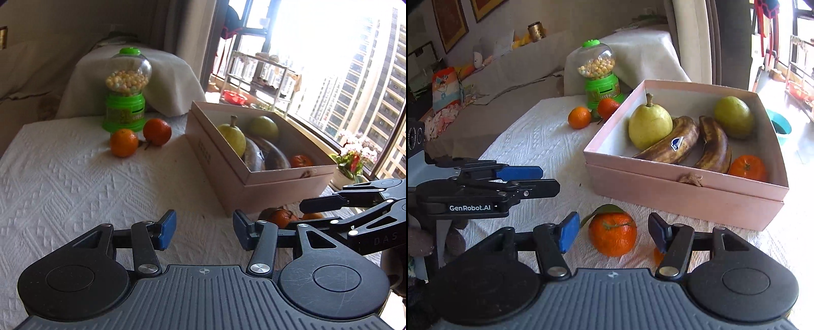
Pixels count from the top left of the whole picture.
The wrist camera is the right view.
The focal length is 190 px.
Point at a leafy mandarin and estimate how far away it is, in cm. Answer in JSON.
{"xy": [612, 233], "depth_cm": 13.1}
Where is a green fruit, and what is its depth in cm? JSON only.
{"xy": [734, 116], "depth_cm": 21.7}
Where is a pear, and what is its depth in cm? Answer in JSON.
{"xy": [649, 124], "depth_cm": 23.1}
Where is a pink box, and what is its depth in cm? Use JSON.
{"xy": [687, 187], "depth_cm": 15.5}
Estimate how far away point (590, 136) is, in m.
0.324
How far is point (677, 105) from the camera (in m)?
0.298
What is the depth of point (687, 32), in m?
0.392
